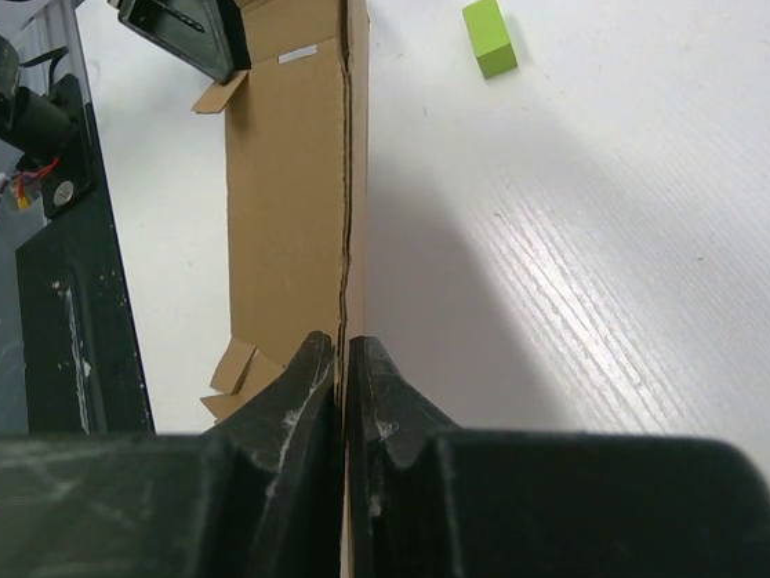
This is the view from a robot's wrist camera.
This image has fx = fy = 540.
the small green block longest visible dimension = 6 cm
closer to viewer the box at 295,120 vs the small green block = The box
